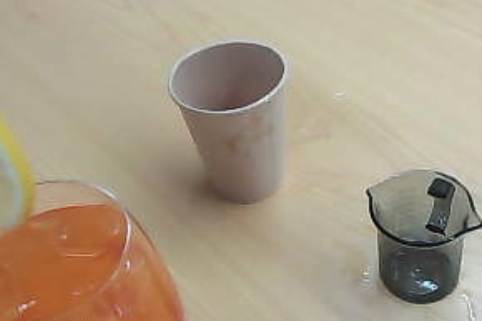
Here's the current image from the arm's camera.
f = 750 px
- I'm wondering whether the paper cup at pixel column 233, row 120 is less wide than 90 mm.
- Yes.
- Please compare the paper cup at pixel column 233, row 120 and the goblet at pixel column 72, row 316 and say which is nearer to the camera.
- The goblet.
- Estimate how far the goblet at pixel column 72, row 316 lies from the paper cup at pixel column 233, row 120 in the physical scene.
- 23.7 cm.
